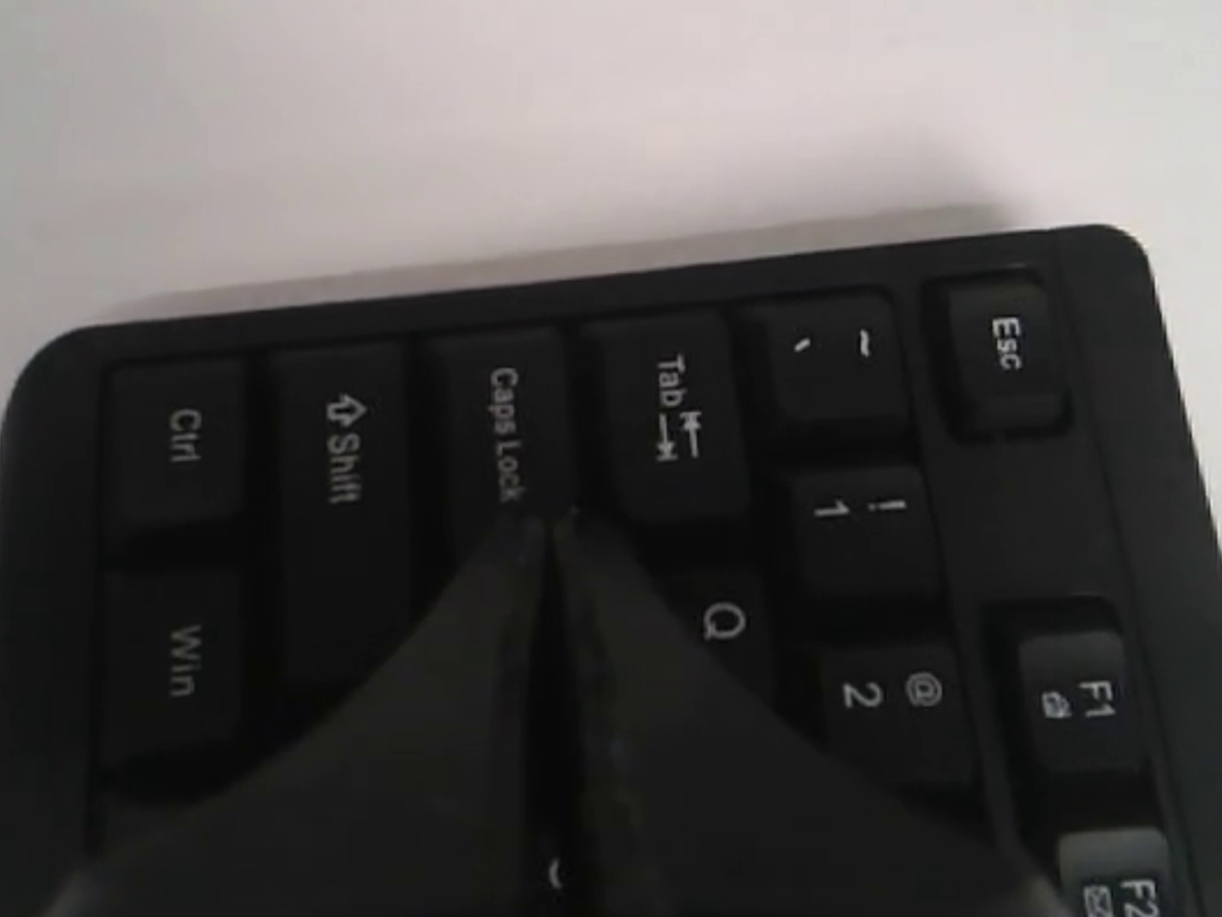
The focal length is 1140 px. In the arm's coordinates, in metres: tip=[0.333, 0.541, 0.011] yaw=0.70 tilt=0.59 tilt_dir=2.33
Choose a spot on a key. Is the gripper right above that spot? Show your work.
Key: at (670, 420)
Spot straight below the gripper: (548, 652)
Gap right in the image ~ 0.013 m
Gap up in the image ~ 0.025 m
Image right, in the arm's axes = (cos(yaw), sin(yaw)) = (cos(0.70), sin(0.70)) = (0.765, 0.644)
Image up, in the arm's axes = (-sin(yaw), cos(yaw)) = (-0.644, 0.765)
Move = gap right * image right + gap up * image up = 0.013 * (0.765, 0.644) + 0.025 * (-0.644, 0.765) = (-0.006, 0.027) m
Goal = tip + move = (0.333, 0.541) + (-0.006, 0.027) = (0.327, 0.568) m
Length of the move = sqrt((-0.006)**2 + 0.027**2) = 0.028 m
Lined up (within 0.02 m)? 0.028 >= 0.02, so no
